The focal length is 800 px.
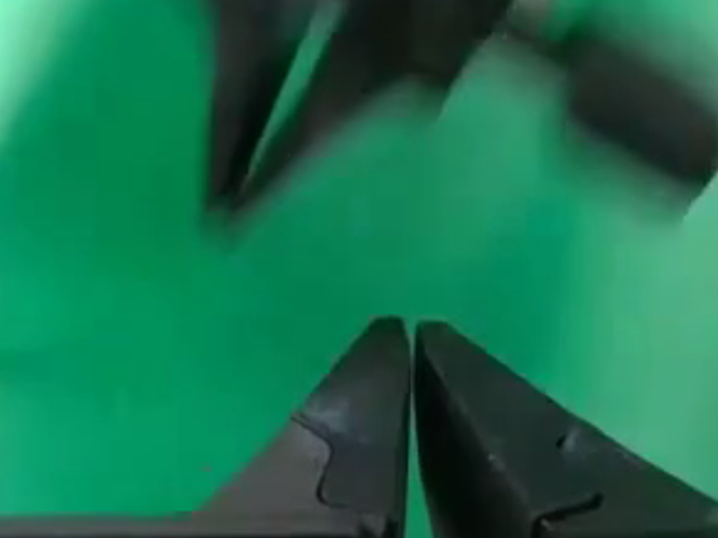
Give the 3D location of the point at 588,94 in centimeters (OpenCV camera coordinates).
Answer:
(5.3, -4.0, 18.3)

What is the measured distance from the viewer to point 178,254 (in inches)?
14.98

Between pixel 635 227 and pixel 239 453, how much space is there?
0.197 metres

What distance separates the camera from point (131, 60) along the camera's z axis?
0.420 metres

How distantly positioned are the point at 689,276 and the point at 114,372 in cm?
25.7

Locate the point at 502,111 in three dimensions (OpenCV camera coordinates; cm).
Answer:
(6.8, -7.5, 37.6)

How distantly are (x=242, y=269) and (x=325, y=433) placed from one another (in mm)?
306

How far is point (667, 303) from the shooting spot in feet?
1.108

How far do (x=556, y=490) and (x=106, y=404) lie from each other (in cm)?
33.0

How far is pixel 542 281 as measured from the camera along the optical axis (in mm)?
349

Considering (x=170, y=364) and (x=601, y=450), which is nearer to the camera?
(x=601, y=450)

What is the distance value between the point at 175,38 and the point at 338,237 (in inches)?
5.91

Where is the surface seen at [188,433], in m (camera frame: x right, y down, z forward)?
(-0.075, 0.072, 0.353)

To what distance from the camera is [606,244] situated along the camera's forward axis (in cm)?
34.9

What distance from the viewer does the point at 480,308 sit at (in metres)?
0.349

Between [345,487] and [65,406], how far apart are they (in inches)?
13.18

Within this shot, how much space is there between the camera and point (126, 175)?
39.9 centimetres

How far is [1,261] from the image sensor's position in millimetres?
395

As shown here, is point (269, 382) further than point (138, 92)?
No

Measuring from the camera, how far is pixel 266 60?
191mm

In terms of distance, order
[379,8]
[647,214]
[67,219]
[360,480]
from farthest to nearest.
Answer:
[67,219], [647,214], [379,8], [360,480]

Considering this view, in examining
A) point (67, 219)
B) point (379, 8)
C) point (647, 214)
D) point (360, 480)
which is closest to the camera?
point (360, 480)
